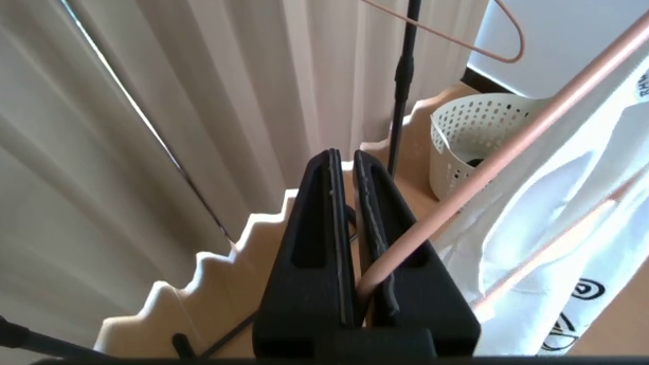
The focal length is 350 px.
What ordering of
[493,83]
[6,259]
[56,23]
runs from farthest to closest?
[493,83] > [6,259] > [56,23]

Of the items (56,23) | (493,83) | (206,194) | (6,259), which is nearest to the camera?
(56,23)

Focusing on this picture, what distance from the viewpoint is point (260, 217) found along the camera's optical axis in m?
1.293

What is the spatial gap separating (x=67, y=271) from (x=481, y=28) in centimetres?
148.5

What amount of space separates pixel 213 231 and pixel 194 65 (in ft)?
1.945

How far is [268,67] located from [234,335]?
2.821ft

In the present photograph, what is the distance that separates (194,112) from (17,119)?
32.4cm

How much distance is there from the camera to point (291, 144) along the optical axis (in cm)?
109.3

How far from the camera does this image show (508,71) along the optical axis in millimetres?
1263

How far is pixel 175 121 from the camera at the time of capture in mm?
788

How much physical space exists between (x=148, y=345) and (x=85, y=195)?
0.635 m

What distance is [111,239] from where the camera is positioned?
0.882m

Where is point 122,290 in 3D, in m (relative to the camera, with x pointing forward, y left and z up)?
(1.039, 0.624, -0.333)

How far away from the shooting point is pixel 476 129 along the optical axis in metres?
1.388

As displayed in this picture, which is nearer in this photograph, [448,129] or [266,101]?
[266,101]

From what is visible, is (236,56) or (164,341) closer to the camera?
(236,56)

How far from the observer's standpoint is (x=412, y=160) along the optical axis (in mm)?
1518

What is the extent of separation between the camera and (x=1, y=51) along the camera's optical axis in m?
0.505

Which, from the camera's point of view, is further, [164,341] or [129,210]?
[164,341]

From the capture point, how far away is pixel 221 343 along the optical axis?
1.116 metres

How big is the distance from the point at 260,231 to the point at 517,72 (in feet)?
3.654

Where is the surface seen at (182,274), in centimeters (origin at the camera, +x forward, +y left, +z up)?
(119.2, 49.9, -32.3)

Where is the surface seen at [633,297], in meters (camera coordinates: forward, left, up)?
(1.156, -1.027, -0.384)
